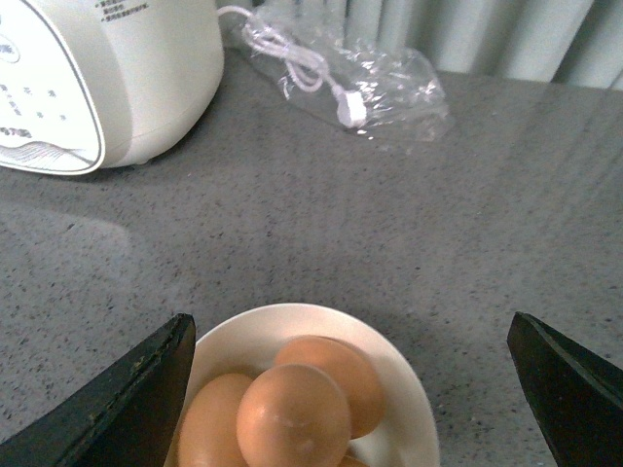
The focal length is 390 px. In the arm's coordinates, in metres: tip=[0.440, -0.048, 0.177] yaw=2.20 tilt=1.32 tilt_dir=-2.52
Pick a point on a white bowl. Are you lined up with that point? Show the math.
White bowl: at (243, 344)
Going straight down, the gripper lands at: (329, 399)
Gap right in the picture: about -0.038 m
Gap up in the picture: about 0.043 m
Picture right, in the arm's axes = (cos(yaw), sin(yaw)) = (cos(2.20), sin(2.20)) = (-0.589, 0.808)
Picture up, in the arm's axes = (-sin(yaw), cos(yaw)) = (-0.808, -0.589)
Move = gap right * picture right + gap up * picture up = -0.038 * (-0.589, 0.808) + 0.043 * (-0.808, -0.589) = (-0.012, -0.056) m
Goal = tip + move = (0.440, -0.048) + (-0.012, -0.056) = (0.428, -0.104) m
Length of the move = sqrt((-0.012)^2 + (-0.056)^2) = 0.057 m
Lined up (within 0.02 m)? 0.057 >= 0.02, so no
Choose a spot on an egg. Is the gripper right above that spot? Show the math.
Egg: at (293, 422)
Going straight down, the gripper lands at: (329, 399)
Gap right in the picture: about -0.012 m
Gap up in the picture: about -0.008 m
Picture right, in the arm's axes = (cos(yaw), sin(yaw)) = (cos(2.20), sin(2.20)) = (-0.589, 0.808)
Picture up, in the arm's axes = (-sin(yaw), cos(yaw)) = (-0.808, -0.589)
Move = gap right * picture right + gap up * picture up = -0.012 * (-0.589, 0.808) + (-0.008) * (-0.808, -0.589) = (0.014, -0.005) m
Goal = tip + move = (0.440, -0.048) + (0.014, -0.005) = (0.454, -0.053) m
Length of the move = sqrt(0.014^2 + (-0.005)^2) = 0.015 m
Lined up (within 0.02 m)? 0.015 < 0.02, so yes
